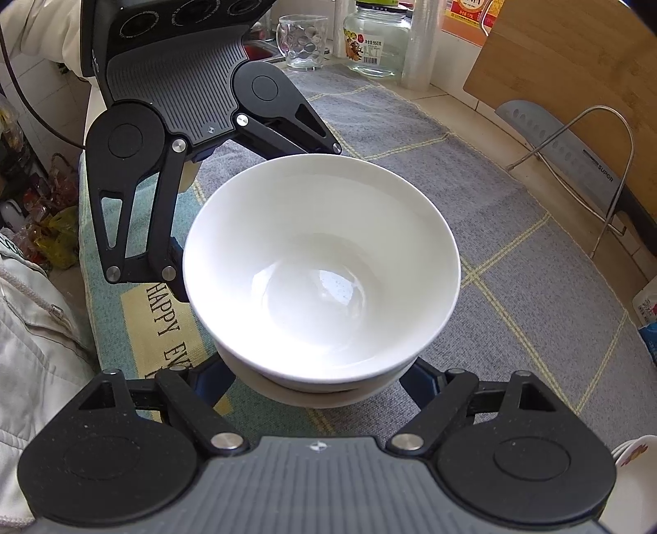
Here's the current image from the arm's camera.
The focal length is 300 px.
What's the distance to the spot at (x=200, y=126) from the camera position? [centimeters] 13.3
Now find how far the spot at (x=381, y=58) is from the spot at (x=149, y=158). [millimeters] 437
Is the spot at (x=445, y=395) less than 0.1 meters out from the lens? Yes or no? Yes
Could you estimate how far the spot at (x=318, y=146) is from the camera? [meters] 0.181
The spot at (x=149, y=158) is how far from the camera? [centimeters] 11.9
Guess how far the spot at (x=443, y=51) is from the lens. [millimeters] 362
